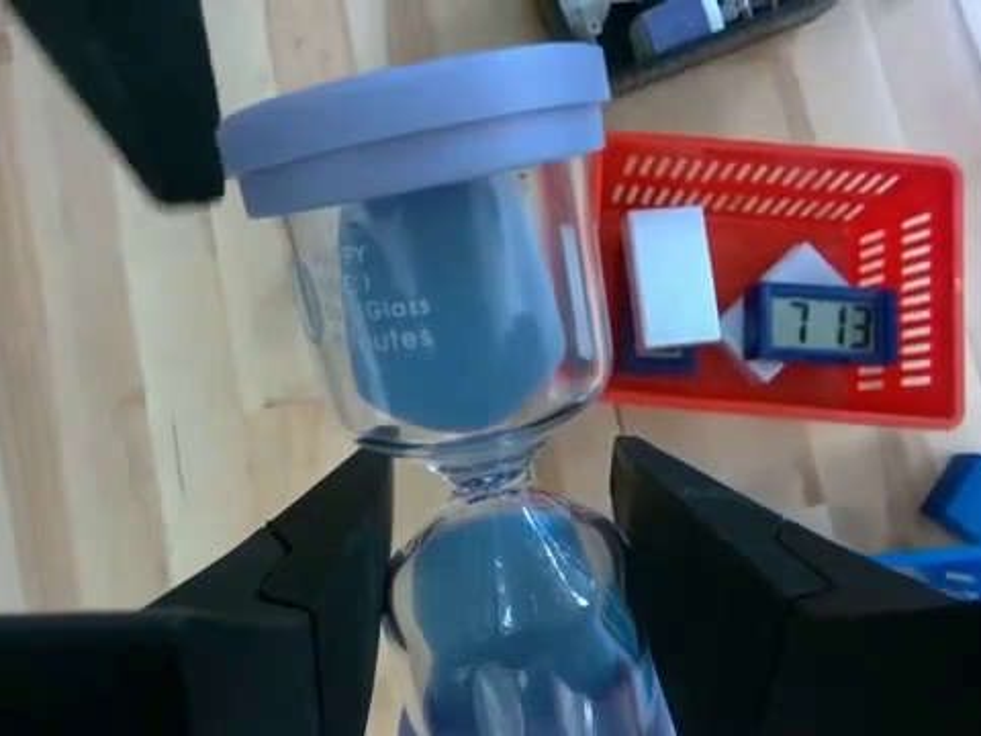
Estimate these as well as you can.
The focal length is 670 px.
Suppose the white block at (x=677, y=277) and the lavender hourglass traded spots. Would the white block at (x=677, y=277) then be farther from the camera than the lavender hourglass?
no
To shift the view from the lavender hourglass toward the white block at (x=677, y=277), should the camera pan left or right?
right
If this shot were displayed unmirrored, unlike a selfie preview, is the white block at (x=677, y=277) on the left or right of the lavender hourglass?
right
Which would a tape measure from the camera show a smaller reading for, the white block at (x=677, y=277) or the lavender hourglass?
the lavender hourglass
